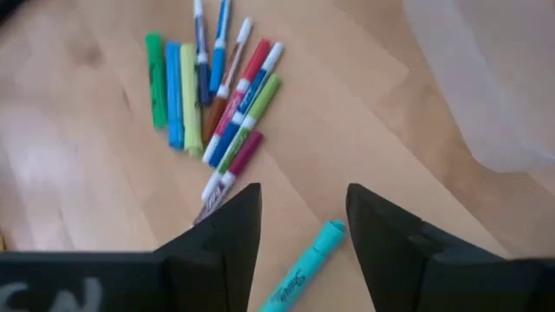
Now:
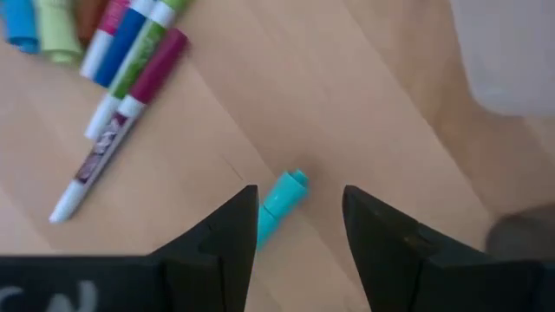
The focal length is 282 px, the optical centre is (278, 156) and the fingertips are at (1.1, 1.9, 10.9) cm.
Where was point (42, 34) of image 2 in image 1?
[184, 140]
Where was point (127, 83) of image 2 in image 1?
[226, 164]
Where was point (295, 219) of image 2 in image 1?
[339, 259]
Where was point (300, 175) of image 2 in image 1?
[339, 223]
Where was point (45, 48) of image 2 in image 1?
[186, 147]
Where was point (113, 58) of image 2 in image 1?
[220, 150]
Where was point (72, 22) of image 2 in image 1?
[199, 133]
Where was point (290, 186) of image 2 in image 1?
[331, 231]
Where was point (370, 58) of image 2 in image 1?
[388, 137]
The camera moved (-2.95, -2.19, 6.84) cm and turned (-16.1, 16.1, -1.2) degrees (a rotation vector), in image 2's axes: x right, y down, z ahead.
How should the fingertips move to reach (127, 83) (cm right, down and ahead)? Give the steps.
Match in image 1: (226, 164)
Lens distortion: small
With the camera's turn undone = (226, 164) rotated by (16.1, -16.1, 1.2) degrees = (134, 77)
Parallax in x = 134 - 127 = 7 px, too small to triangulate
Depth by eye: about 16.1 cm
Right of the camera = (x - centre x) * depth / focal length = (127 - 278) * 16.1 / 282 = -8.6 cm
Down from the camera = (y - centre y) * depth / focal length = (83 - 156) * 16.1 / 282 = -4.2 cm
Offset = (right, down, depth) - fingertips = (-8.6, -4.2, 16.1) - (1.1, 1.9, 10.9) = (-9.7, -6.1, 5.2) cm
Between the fingers? no
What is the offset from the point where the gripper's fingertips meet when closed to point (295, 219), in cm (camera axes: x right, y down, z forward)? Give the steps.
Match in image 1: (339, 259)
Lens distortion: small
With the camera's turn undone = (339, 259) rotated by (16.1, -16.1, 1.2) degrees = (256, 174)
Parallax in y = 174 - 219 = -45 px
Pixels from centre = 174 - 156 = 18 px
Depth = (focal length * move down - pixels from centre * move ahead) / parallax = (282 * (-2.19) - 18 * 6.84) / (-45) = (-617.58 - 123.12) / (-45) = -740.7 / (-45) = 16.5 cm
Right of the camera = (x - centre x) * depth / focal length = (295 - 278) * 16.5 / 282 = 1.0 cm
Down from the camera = (y - centre y) * depth / focal length = (219 - 156) * 16.5 / 282 = 3.7 cm
Offset = (right, down, depth) - fingertips = (1.0, 3.7, 16.5) - (1.1, 1.9, 10.9) = (-0.1, 1.8, 5.6) cm
Between the fingers? no
